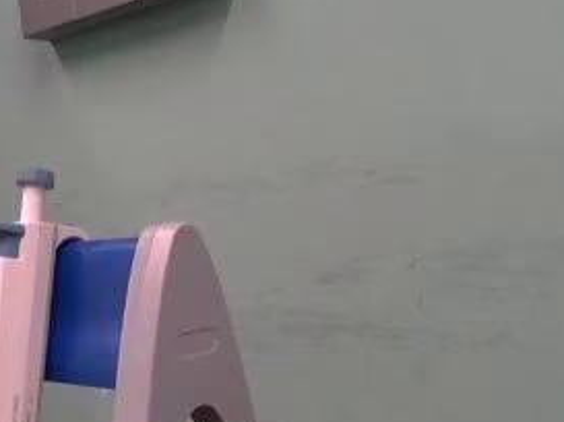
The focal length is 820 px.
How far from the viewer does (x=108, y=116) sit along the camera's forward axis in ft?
2.899

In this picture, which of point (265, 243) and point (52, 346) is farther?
point (265, 243)

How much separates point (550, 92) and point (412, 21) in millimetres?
126

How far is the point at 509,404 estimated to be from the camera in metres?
0.673

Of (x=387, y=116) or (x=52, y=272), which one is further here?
(x=387, y=116)

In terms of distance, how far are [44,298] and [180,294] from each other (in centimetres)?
7.3

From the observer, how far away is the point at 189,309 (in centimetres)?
34.8

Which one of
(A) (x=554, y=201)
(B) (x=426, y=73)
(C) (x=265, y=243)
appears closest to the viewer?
(A) (x=554, y=201)

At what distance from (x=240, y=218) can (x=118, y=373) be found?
0.470 m

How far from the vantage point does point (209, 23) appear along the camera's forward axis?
81.0cm

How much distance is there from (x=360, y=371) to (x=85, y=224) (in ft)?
1.187

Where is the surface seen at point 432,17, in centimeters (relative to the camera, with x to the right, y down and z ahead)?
(11.7, -15.1, 69.8)

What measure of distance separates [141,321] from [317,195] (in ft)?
1.430

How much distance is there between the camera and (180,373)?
341 mm

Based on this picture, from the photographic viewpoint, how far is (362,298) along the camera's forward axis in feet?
2.415

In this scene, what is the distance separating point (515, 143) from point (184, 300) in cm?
39.7

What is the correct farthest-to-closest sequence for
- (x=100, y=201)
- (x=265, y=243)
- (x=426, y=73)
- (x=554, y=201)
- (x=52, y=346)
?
(x=100, y=201) > (x=265, y=243) > (x=426, y=73) > (x=554, y=201) > (x=52, y=346)

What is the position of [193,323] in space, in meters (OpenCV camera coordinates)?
(-0.038, 0.049, 0.349)

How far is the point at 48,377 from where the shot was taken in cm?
37.6

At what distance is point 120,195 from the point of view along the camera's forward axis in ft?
2.888

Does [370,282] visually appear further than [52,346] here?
Yes

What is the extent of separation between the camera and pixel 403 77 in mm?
711

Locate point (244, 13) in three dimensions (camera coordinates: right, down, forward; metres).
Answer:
(-0.037, -0.180, 0.788)
